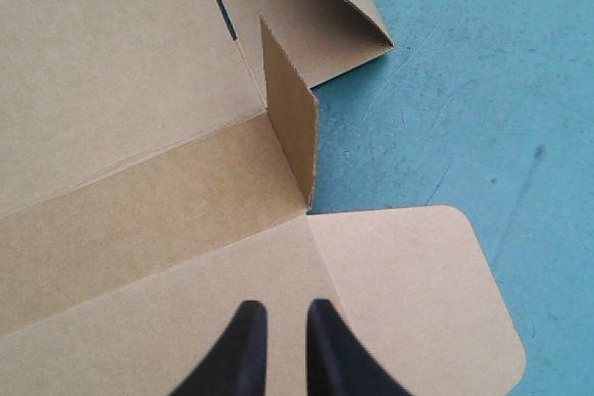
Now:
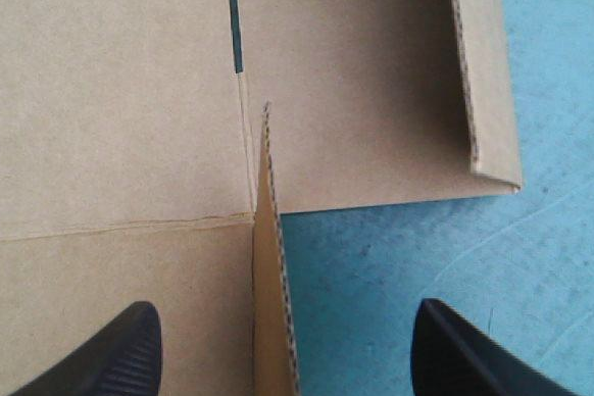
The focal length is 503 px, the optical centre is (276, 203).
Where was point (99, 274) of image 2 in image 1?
[192, 164]
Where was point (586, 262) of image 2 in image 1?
[440, 74]
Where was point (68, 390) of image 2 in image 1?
on the gripper
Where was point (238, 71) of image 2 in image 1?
[234, 40]
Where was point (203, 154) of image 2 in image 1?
[228, 87]
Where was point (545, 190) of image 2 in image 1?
[409, 48]
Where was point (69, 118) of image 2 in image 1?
[151, 92]
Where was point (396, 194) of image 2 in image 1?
[335, 73]
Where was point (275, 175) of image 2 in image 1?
[270, 85]
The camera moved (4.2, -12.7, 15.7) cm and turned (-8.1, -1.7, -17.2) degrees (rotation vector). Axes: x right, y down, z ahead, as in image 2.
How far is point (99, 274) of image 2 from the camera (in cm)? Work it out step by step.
In image 1: (192, 164)
Lens distortion: small
With the camera's turn undone = (192, 164) rotated by (8.1, 1.7, 17.2) degrees = (232, 71)
Parallax in y = 71 - 274 = -203 px
Pixels from centre = 71 - 203 = -132 px
Depth = (focal length · move down - pixels from centre · move ahead) / parallax = (503 · (-12.7) - (-132) · 15.7) / (-203) = (-6388.1 - (-2072.4)) / (-203) = -4315.7 / (-203) = 21.3 cm
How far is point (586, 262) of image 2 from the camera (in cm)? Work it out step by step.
In image 1: (440, 74)
Lens distortion: small
With the camera's turn undone = (440, 74) rotated by (8.1, 1.7, 17.2) degrees = (507, 55)
Parallax in y = 55 - 262 = -207 px
Pixels from centre = 55 - 203 = -148 px
Depth = (focal length · move down - pixels from centre · move ahead) / parallax = (503 · (-12.7) - (-148) · 15.7) / (-207) = (-6388.1 - (-2323.6)) / (-207) = -4064.5 / (-207) = 19.6 cm
